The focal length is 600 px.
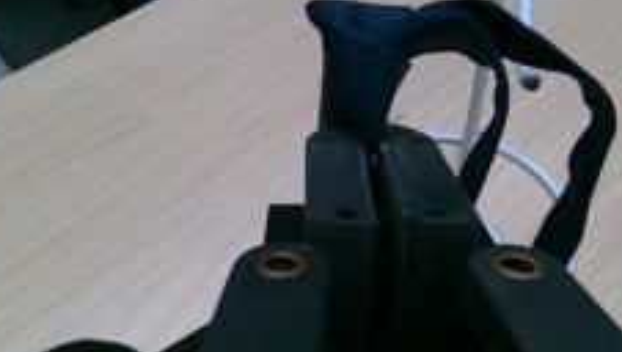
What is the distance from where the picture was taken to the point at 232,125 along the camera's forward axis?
40.0 centimetres

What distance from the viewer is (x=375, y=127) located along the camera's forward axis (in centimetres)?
11.0

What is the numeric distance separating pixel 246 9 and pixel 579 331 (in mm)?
449

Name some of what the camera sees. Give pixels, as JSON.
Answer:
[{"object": "cloth", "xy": [367, 75]}]

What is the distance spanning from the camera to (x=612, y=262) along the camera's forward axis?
0.32m

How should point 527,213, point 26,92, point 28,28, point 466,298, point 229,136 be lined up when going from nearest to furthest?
point 466,298 → point 527,213 → point 229,136 → point 26,92 → point 28,28

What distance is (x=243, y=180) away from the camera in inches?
14.60

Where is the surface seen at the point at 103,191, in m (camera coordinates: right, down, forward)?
(-0.128, 0.009, 0.371)

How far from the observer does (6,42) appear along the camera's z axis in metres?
1.42

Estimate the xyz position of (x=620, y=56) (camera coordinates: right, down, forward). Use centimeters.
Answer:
(22.3, -8.6, 42.4)

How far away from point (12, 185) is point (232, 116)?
14.4cm

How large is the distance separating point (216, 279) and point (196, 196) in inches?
2.33

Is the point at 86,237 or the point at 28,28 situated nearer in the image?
the point at 86,237

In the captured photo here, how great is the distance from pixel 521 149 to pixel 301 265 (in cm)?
32.8

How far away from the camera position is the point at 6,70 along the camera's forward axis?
1.35 metres

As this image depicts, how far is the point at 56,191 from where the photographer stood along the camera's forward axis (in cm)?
37.3

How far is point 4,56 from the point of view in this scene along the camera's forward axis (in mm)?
1390

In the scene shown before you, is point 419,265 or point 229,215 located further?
point 229,215
